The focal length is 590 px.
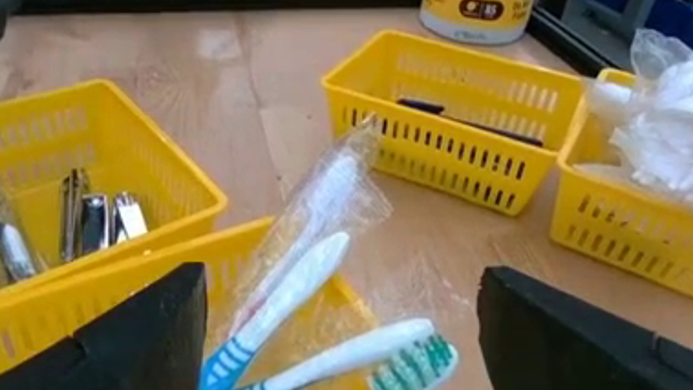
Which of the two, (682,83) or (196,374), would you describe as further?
(682,83)

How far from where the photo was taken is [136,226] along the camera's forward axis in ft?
0.987

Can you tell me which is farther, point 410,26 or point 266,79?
point 410,26

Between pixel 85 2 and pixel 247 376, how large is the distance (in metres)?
0.500

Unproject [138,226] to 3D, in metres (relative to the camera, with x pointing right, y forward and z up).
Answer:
(-0.110, 0.301, -0.016)

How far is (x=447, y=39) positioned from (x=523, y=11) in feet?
0.253

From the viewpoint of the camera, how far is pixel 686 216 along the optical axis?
1.009ft

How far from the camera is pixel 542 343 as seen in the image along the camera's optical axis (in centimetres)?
8.6

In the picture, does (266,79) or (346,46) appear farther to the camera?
(346,46)

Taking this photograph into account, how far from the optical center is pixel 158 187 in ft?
1.014

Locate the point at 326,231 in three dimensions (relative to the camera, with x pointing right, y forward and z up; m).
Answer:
(-0.009, 0.241, -0.015)

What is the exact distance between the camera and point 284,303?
0.222 m

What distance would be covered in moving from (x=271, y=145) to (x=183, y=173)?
0.143 m

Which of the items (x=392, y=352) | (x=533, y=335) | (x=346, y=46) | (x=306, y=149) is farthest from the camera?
(x=346, y=46)

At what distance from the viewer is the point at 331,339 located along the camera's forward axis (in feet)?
0.720

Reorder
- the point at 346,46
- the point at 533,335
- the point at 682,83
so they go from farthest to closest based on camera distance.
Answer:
the point at 346,46, the point at 682,83, the point at 533,335

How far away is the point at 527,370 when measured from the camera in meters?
0.090

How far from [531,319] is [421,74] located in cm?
39.9

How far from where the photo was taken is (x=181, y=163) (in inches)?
11.10

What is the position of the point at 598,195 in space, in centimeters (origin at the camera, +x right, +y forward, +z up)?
(13.0, 32.4, 0.0)

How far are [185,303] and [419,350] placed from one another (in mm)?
130

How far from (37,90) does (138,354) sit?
45.2cm

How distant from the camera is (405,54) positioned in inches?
18.52
